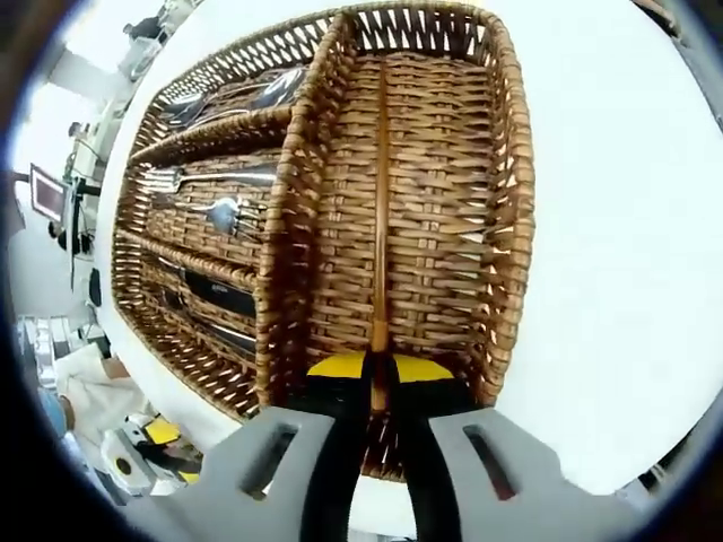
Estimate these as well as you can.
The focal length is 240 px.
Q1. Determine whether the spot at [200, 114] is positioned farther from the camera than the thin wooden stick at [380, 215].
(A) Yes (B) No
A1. (A) Yes

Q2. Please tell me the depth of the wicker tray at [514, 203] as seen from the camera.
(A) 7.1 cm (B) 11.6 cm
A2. (A) 7.1 cm

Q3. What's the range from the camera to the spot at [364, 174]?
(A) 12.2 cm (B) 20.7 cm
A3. (A) 12.2 cm

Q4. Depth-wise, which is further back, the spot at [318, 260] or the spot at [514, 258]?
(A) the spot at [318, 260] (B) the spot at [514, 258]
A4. (A) the spot at [318, 260]

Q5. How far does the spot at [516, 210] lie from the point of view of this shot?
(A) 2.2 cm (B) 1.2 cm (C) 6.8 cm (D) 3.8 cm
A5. (C) 6.8 cm

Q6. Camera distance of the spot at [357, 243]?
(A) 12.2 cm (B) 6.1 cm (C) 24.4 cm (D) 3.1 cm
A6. (A) 12.2 cm

